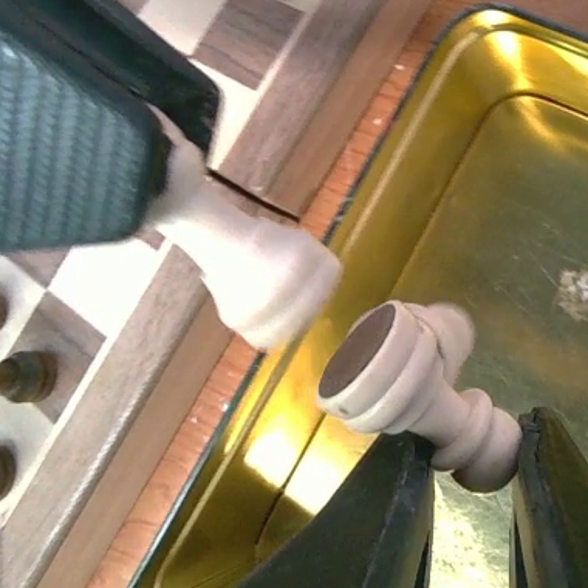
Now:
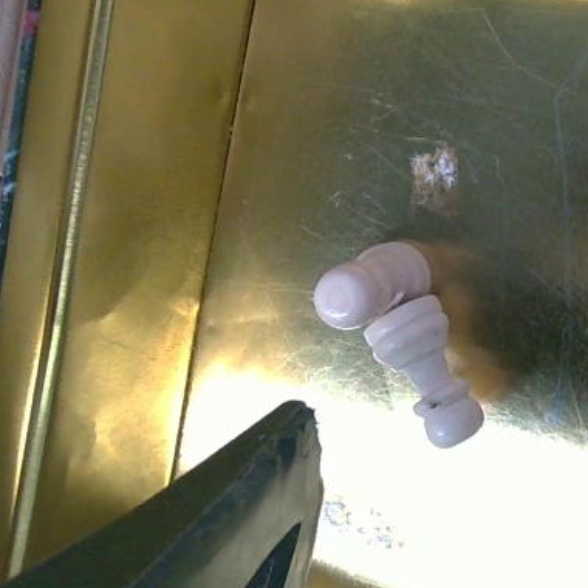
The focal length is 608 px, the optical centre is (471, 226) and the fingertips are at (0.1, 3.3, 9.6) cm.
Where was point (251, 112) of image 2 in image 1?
[452, 206]
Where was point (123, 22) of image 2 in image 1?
[419, 134]
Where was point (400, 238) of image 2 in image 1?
[538, 325]
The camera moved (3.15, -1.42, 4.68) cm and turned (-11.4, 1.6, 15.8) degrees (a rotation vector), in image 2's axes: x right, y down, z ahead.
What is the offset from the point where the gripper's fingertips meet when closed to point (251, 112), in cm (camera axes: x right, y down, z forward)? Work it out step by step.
Match in image 1: (452, 206)
Lens distortion: small
Corrected for the turn = (452, 206) rotated by (11.4, -1.6, -15.8) degrees = (413, 92)
Shift in x = 413 - 251 = 162 px
Pixels from centre = 413 - 471 = -58 px
Depth = (focal length × move right - pixels from centre × move ahead) / shift = (608 × 3.15 - (-58) × 4.68) / 162 = (1915.2 - (-271.44)) / 162 = 2186.64 / 162 = 13.5 cm
Right of the camera = (x - centre x) × depth / focal length = (251 - 471) × 13.5 / 608 = -4.9 cm
Down from the camera = (y - centre y) × depth / focal length = (112 - 226) × 13.5 / 608 = -2.5 cm
From the fingertips = (right, down, depth) - fingertips = (-4.9, -2.5, 13.5) - (0.1, 3.3, 9.6) = (-5.0, -5.8, 3.9) cm
If I closed now, would that point be between the fingertips? no
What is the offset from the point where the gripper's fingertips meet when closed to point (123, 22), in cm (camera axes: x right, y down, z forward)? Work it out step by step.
Match in image 1: (419, 134)
Lens distortion: small
Corrected for the turn = (419, 134) rotated by (11.4, -1.6, -15.8) degrees = (357, 27)
Shift in x = 357 - 123 = 234 px
Pixels from centre = 357 - 471 = -114 px
Depth = (focal length × move right - pixels from centre × move ahead) / shift = (608 × 3.15 - (-114) × 4.68) / 234 = (1915.2 - (-533.52)) / 234 = 2448.72 / 234 = 10.5 cm
Right of the camera = (x - centre x) × depth / focal length = (123 - 471) × 10.5 / 608 = -6.0 cm
Down from the camera = (y - centre y) × depth / focal length = (22 - 226) × 10.5 / 608 = -3.5 cm
From the fingertips = (right, down, depth) - fingertips = (-6.0, -3.5, 10.5) - (0.1, 3.3, 9.6) = (-6.1, -6.8, 0.9) cm
If I closed now, would that point be between the fingertips? no
